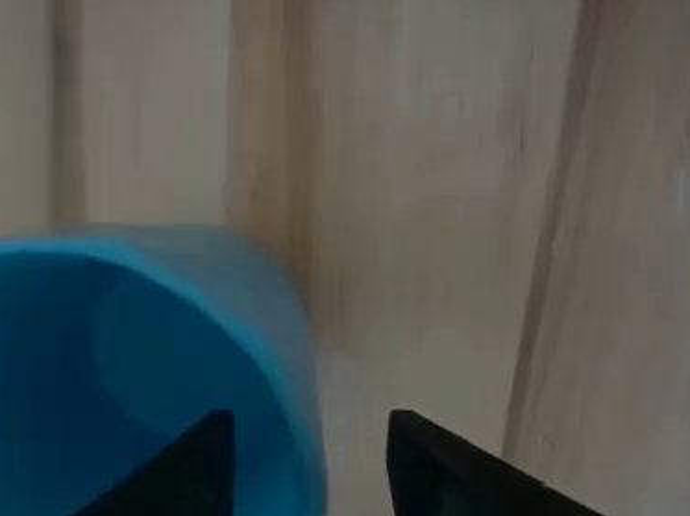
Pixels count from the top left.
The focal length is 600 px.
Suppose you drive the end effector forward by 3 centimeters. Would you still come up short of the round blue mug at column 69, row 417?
Yep.

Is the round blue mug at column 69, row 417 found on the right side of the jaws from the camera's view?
Nope.

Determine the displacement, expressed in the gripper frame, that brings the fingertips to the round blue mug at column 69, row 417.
Left by 6.6 centimeters, down by 2.3 centimeters, forward by 5.4 centimeters.

